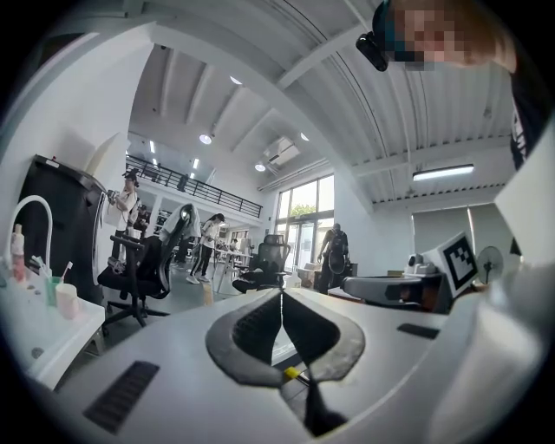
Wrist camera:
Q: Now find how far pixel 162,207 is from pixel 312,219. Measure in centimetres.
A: 639.3 cm.
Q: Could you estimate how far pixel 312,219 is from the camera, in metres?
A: 5.179 m.
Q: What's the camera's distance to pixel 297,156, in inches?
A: 226.1 in.
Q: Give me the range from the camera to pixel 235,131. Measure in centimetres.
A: 504.5 cm.
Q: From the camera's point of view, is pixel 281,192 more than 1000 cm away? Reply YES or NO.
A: NO.
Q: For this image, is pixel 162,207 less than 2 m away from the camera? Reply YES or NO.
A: NO.
